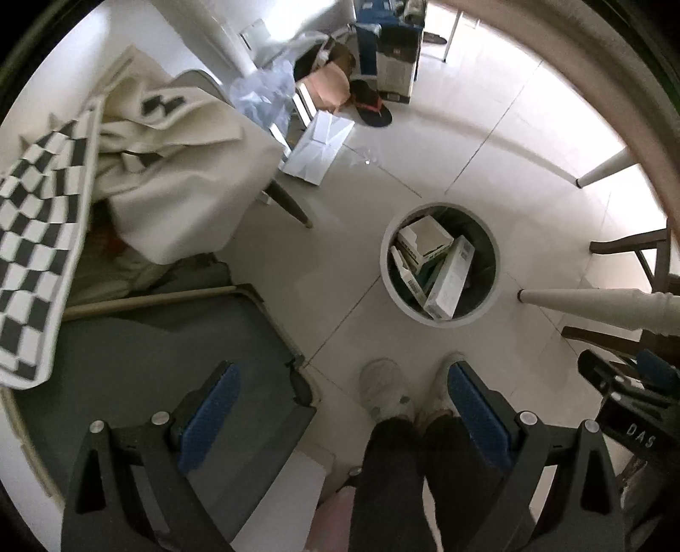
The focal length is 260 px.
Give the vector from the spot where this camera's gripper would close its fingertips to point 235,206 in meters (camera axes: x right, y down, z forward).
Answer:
(-0.157, -0.156, 0.216)

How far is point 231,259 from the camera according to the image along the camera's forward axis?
0.796 m

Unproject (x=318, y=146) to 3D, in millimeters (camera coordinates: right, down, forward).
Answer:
(-77, -439, 717)

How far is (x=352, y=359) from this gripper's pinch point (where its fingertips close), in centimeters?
63.9

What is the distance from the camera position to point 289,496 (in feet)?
1.537

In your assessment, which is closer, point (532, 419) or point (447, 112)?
point (532, 419)

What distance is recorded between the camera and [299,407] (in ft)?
1.989

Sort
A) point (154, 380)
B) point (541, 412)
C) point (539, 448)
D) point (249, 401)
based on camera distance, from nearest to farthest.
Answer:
point (539, 448), point (154, 380), point (249, 401), point (541, 412)

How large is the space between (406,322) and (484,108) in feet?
2.912

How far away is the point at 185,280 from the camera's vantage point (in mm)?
525

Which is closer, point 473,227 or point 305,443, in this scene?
point 473,227

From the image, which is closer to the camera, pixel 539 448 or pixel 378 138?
pixel 539 448

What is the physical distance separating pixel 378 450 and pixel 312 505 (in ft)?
0.800

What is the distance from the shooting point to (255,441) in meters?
0.420

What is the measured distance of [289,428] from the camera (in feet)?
1.720

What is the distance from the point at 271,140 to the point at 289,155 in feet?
1.516

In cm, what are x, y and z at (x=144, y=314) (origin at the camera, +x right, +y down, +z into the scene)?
(-36.1, 4.5, 37.6)

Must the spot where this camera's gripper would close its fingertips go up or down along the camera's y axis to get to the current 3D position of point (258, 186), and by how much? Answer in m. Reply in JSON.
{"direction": "up", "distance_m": 0.181}

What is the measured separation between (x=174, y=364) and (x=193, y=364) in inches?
1.80

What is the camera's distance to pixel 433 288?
458 mm

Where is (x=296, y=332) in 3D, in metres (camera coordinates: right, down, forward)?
(-0.140, 0.129, 0.767)

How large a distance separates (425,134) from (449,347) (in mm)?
710

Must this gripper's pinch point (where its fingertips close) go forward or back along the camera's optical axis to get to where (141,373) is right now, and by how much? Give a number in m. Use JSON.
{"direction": "forward", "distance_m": 0.165}

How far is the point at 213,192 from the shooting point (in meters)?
0.310

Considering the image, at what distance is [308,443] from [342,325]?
0.402m

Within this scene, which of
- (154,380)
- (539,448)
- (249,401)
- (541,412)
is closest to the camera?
(539,448)

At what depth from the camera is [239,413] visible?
43.8 cm
